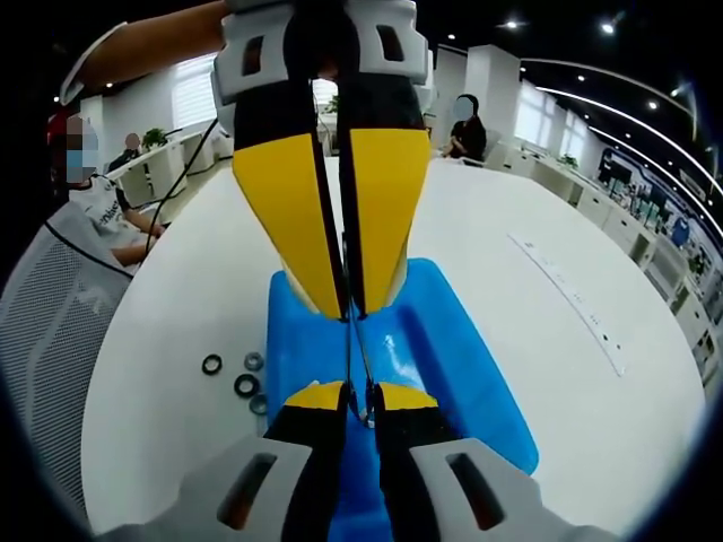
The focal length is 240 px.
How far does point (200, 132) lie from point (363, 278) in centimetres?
438.7

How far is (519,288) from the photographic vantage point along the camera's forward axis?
0.799 feet

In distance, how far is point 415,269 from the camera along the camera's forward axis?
0.181 m

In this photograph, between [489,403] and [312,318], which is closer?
[489,403]

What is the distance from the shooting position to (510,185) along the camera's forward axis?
0.609 meters

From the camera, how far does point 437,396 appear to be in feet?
0.481

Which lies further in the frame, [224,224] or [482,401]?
[224,224]

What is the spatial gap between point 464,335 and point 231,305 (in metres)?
0.197

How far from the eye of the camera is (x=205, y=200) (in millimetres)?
382

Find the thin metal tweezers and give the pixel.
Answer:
[355, 363]

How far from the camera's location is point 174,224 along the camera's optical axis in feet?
1.027

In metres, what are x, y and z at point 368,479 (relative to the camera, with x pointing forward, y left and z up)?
(0.102, -0.003, -0.119)

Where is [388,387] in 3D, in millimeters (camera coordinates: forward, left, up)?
(96, -10, -49)

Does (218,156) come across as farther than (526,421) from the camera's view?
Yes

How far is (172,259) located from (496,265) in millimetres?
427

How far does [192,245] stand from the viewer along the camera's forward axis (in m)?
0.267

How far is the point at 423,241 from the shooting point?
0.990ft

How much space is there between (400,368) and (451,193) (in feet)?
1.351
